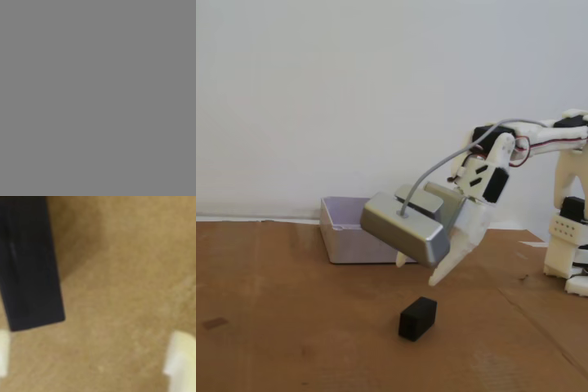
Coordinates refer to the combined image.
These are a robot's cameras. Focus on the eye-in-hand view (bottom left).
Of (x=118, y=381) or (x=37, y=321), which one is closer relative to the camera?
(x=37, y=321)

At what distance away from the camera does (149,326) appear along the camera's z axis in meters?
0.197

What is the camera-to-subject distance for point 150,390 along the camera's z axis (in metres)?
0.216

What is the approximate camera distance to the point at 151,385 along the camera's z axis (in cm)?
21.4

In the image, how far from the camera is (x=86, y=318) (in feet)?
0.623

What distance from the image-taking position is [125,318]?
193mm

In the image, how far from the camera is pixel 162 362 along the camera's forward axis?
0.208 meters

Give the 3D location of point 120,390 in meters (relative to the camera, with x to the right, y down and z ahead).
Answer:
(0.008, 0.035, 0.212)

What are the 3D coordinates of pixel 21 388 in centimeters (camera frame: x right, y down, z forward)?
(-2.6, 3.3, 20.1)

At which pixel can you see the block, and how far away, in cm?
[21,251], 14.7 cm

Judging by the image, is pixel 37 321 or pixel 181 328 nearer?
pixel 37 321

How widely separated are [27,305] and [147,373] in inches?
2.76

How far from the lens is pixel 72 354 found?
197mm

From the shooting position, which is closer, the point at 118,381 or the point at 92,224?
the point at 92,224

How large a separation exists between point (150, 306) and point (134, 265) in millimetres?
18

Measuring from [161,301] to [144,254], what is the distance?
0.020 metres

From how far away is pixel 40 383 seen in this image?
201 millimetres

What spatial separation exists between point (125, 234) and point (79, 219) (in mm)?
15
